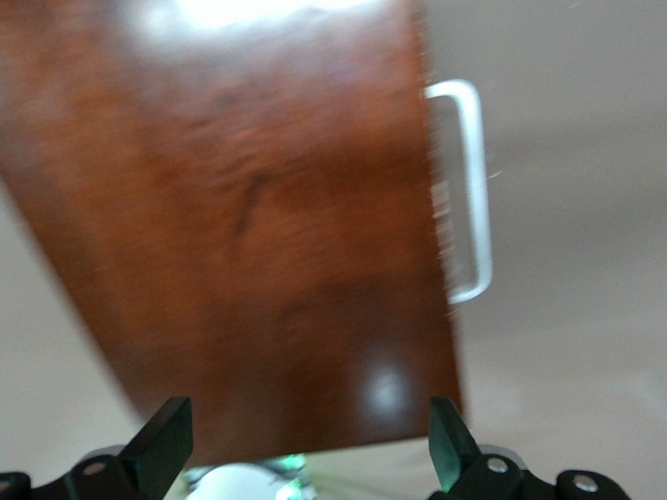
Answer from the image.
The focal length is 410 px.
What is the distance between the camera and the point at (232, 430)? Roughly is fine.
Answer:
~32 cm.
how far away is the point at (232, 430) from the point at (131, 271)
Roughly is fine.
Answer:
~15 cm.
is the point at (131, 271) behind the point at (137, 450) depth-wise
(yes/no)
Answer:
Yes.
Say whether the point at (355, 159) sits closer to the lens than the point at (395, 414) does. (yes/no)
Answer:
Yes.
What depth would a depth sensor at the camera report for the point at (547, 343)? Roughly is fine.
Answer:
~53 cm.
